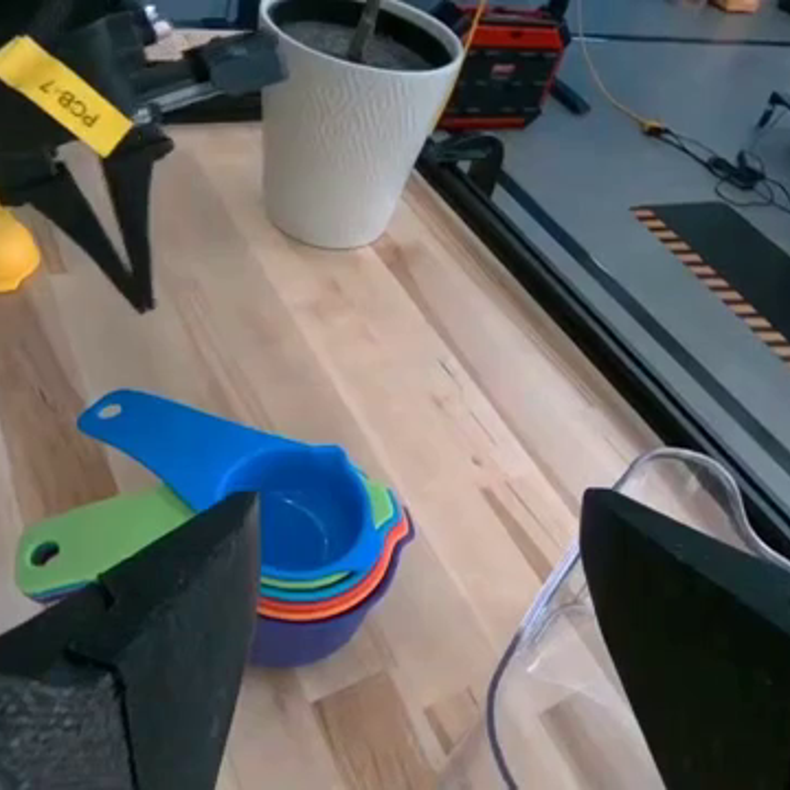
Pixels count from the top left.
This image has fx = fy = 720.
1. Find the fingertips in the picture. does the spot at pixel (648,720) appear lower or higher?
The spot at pixel (648,720) is lower in the picture.
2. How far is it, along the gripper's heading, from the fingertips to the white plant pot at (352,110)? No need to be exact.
About 0.37 meters, forward only.
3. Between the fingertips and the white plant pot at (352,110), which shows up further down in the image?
The fingertips are further down in the image.
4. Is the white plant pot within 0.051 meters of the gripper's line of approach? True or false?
false
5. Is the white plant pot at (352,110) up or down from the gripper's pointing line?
It's up.
